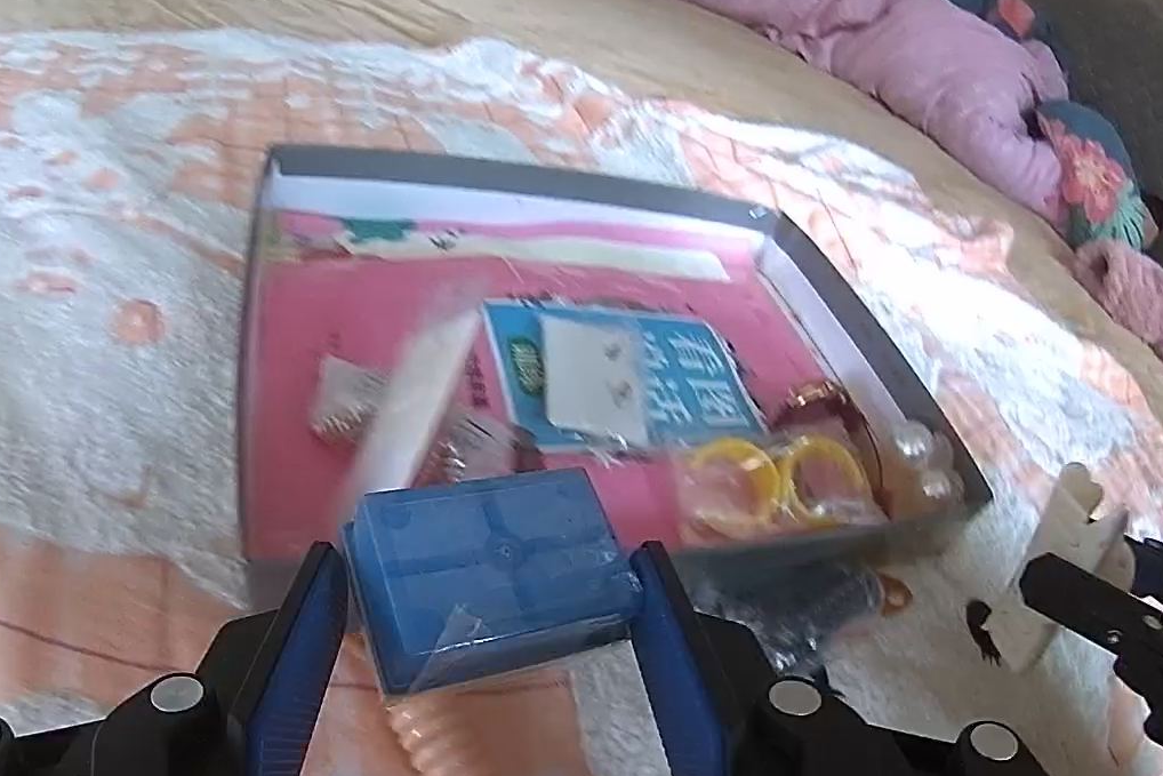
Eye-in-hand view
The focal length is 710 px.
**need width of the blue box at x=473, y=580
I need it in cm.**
4.3 centimetres

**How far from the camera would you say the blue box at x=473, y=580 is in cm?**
10.4 centimetres

